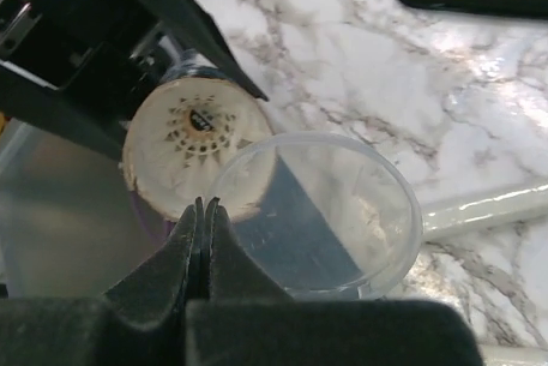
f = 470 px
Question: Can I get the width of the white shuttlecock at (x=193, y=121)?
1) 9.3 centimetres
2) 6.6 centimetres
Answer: 2

